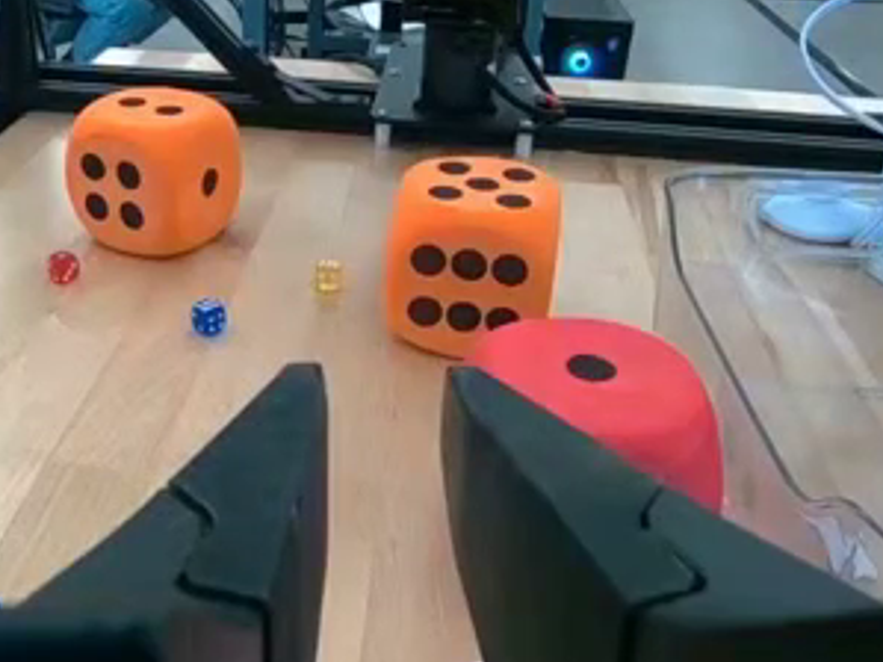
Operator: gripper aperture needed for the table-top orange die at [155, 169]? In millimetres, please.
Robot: The table-top orange die at [155, 169]: about 102 mm.
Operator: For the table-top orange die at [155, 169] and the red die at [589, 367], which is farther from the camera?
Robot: The table-top orange die is the more distant one.
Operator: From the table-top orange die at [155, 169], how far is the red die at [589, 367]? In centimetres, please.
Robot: Estimated: 28.4 cm.
